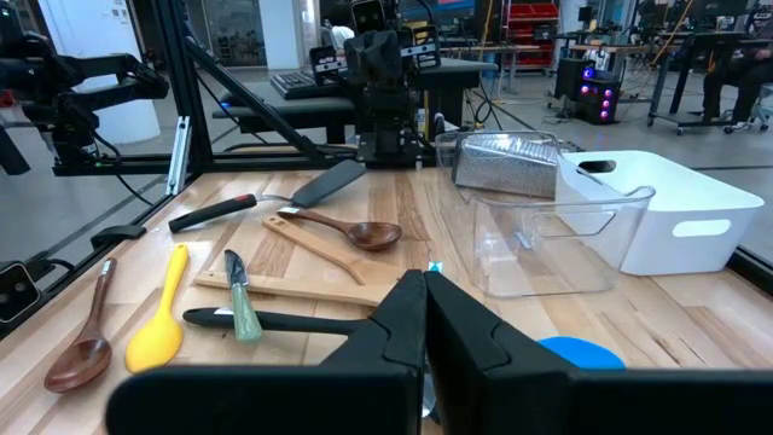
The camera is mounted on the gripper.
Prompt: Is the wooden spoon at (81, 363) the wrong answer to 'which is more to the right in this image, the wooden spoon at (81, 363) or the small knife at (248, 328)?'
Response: yes

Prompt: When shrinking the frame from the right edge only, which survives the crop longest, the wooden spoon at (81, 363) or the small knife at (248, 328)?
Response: the wooden spoon

